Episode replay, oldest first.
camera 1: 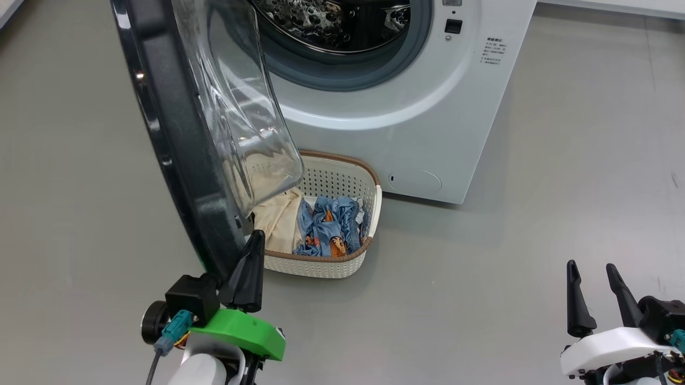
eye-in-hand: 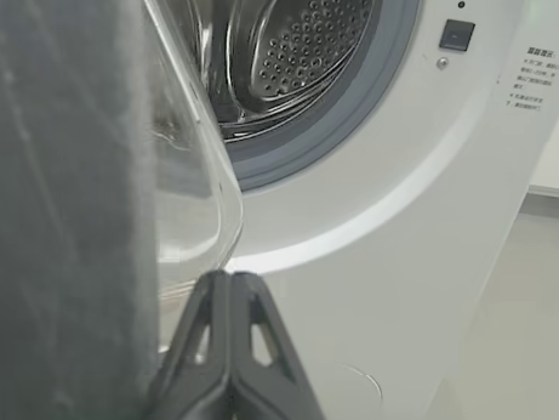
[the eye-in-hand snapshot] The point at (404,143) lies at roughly twenty inches from the camera.
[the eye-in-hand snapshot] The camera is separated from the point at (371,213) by twenty-one inches.
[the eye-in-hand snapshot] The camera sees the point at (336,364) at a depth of twenty-four inches.
